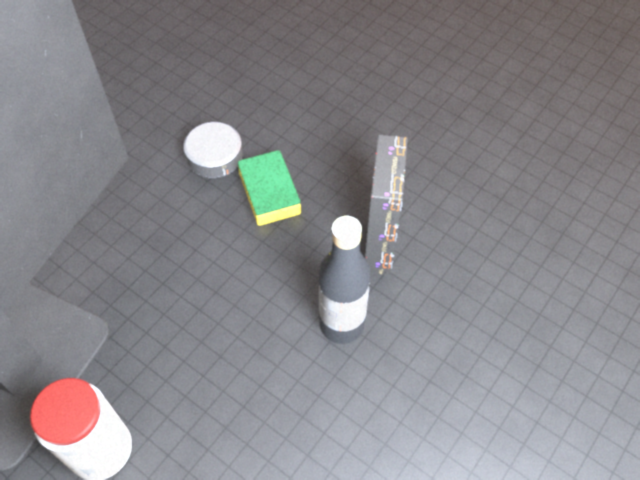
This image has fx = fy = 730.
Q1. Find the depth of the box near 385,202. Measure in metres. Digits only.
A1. 0.856

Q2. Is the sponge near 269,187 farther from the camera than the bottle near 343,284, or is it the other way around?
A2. sponge

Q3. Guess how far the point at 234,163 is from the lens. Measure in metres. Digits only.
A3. 1.082

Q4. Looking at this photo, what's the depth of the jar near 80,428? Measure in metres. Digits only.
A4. 0.740

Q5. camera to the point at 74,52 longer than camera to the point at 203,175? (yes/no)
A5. no

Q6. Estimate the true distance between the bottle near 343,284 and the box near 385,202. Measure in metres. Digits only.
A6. 0.113

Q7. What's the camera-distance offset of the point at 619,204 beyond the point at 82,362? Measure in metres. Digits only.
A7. 0.139

